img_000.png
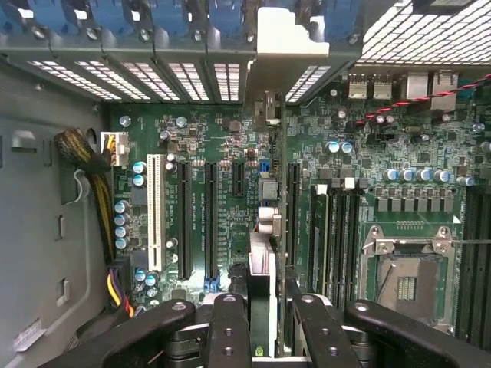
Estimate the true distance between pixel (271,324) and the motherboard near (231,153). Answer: 137 mm
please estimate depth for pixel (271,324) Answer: 121 mm
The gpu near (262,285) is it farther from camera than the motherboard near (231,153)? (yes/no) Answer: no
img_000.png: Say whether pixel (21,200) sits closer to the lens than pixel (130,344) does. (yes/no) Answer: no
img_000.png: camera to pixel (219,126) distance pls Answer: 227 mm
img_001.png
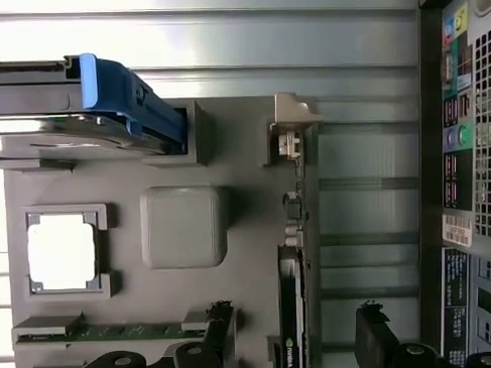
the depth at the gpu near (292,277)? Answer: 202 mm
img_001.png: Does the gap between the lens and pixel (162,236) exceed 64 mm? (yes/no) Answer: yes
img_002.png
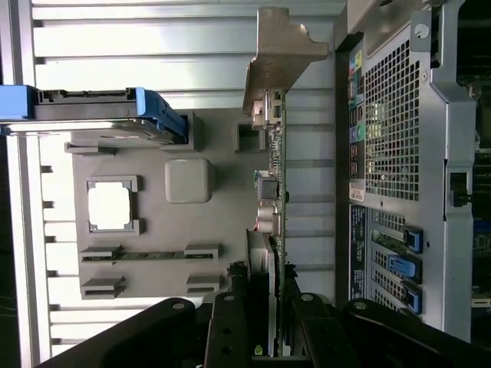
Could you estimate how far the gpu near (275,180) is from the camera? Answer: 148 mm
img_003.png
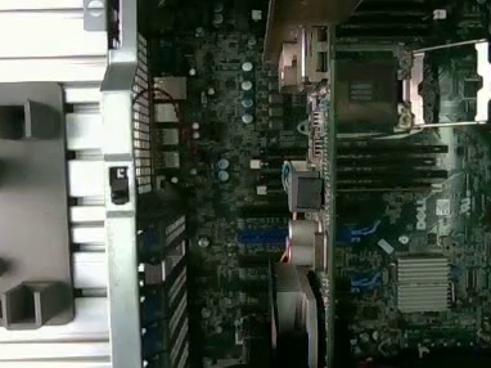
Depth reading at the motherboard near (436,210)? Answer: 410 mm
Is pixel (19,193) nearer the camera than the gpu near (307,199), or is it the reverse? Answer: the gpu near (307,199)
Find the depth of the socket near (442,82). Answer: 405 mm
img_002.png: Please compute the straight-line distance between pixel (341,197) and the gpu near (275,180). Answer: 198 mm
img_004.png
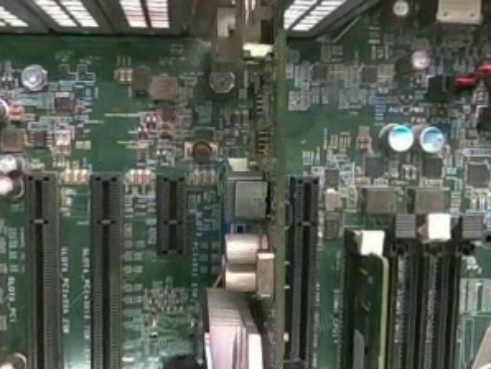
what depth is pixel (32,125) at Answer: 199 mm
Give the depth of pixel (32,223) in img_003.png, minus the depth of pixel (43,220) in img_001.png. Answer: 168 mm
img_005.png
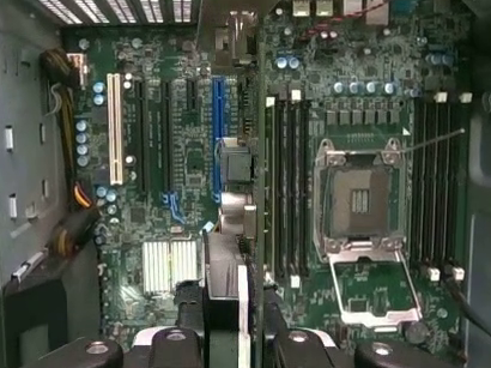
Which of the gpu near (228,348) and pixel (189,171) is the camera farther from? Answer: pixel (189,171)
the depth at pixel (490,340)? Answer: 392 mm
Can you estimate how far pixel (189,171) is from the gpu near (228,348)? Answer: 264 mm
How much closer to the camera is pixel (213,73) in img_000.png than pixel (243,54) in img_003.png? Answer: 263 mm
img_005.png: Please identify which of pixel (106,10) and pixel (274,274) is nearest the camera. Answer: pixel (106,10)
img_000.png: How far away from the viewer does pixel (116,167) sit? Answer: 227 mm
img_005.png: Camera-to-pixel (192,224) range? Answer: 385 mm
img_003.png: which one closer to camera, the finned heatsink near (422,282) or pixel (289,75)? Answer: pixel (289,75)
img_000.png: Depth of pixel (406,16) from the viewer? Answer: 129 mm
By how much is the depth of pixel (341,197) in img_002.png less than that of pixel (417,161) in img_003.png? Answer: 82 mm
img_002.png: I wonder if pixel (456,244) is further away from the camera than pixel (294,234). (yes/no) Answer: no
